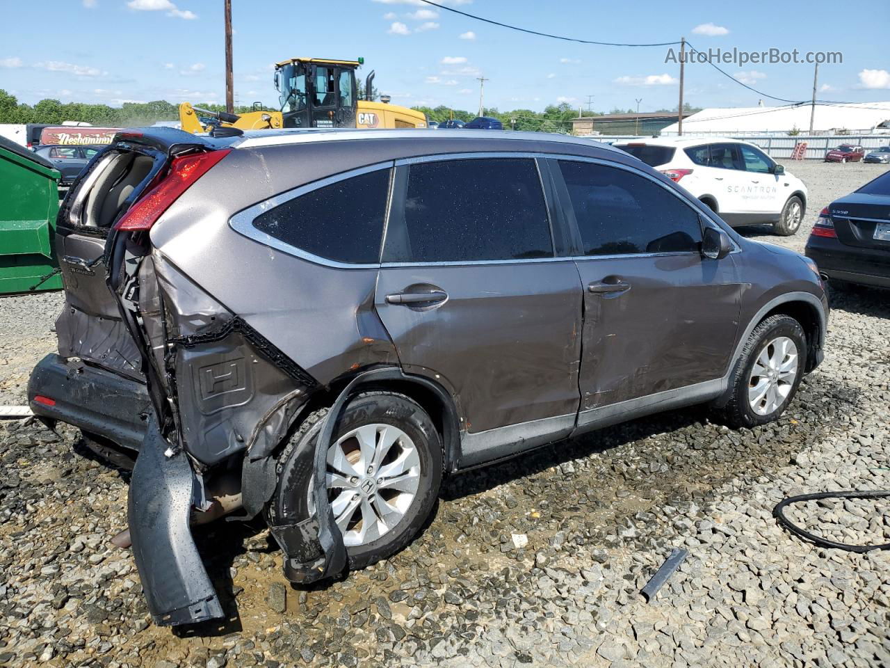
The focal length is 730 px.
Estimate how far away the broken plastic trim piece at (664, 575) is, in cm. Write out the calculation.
Edge pixels: (683, 549), (644, 598)
True size ≈ 27.8 cm
Size in the image = sqrt((683 - 644)^2 + (598 - 549)^2) = 63 px
Distance = focal length * true size / size in the image = 730 * 27.8 / 63 = 322.1 cm
